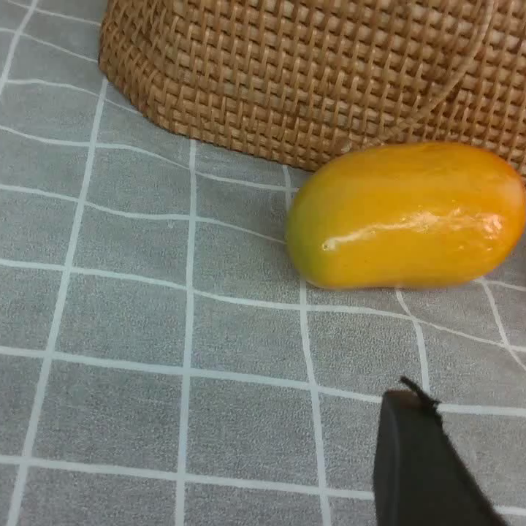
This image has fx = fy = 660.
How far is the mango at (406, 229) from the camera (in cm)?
27.9
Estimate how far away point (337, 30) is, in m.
0.28
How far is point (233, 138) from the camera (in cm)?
32.1
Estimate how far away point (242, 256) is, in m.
0.29
